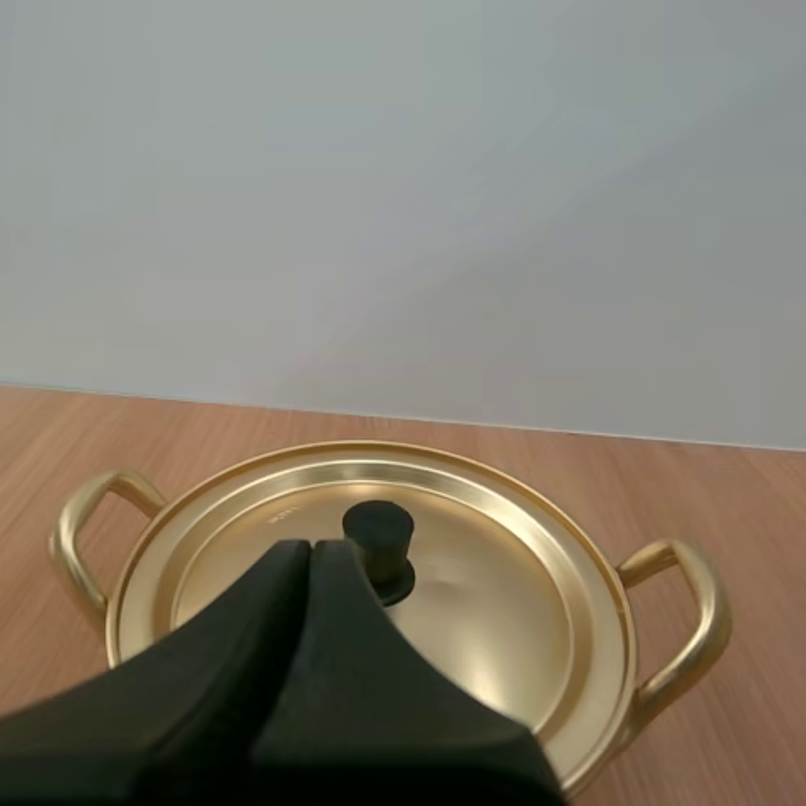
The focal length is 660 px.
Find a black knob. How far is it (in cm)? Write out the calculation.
Pixel: (378, 534)
Endpoints: (365, 503), (412, 590)
Apparent span = sqrt((412 - 365)**2 + (590 - 503)**2) = 99 px
True span ~ 3.4 cm
Depth = focal length * true span / apparent span = 660 * 3.4 / 99 = 22.7 cm
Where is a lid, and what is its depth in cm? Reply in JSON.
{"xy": [509, 588], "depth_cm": 22.9}
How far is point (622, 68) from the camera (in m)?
0.34
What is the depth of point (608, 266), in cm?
38.9
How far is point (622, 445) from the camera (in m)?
0.44
